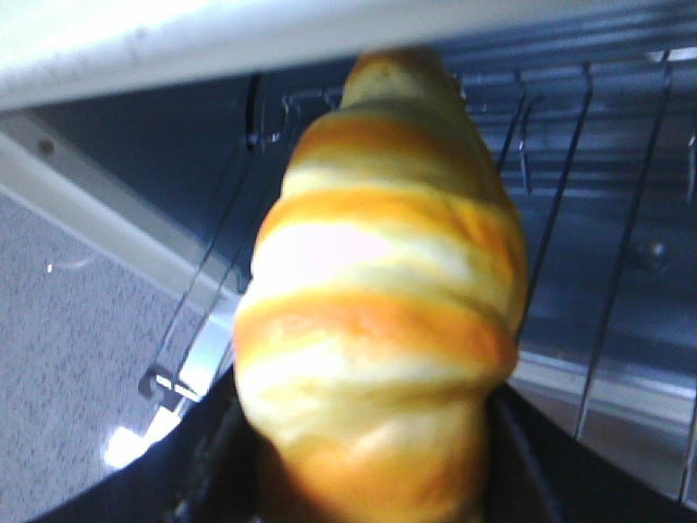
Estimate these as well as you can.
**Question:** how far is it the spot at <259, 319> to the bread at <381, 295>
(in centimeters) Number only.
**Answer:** 2.2

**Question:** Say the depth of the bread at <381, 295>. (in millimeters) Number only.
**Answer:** 89

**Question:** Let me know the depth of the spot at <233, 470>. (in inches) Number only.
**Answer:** 3.3

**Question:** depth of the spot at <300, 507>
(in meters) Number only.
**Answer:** 0.090

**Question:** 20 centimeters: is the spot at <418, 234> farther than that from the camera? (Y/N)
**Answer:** N.

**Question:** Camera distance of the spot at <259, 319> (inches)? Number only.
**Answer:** 3.7

